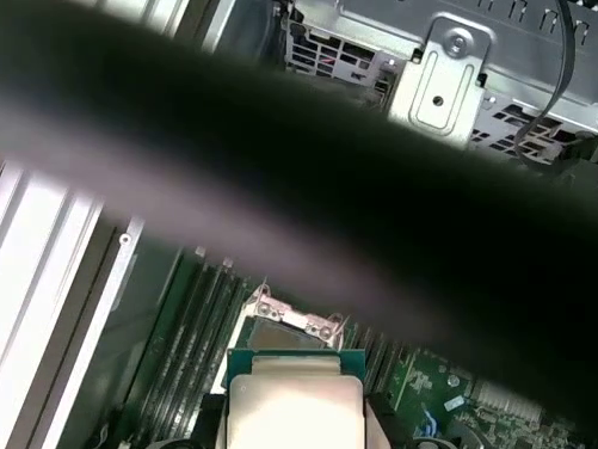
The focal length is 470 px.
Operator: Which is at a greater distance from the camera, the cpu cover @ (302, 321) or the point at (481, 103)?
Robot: The cpu cover @ (302, 321).
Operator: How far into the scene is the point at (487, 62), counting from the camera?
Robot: 0.273 m.
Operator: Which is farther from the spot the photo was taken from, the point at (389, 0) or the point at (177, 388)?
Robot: The point at (177, 388).
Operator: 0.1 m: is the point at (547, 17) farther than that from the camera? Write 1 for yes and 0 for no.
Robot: 1
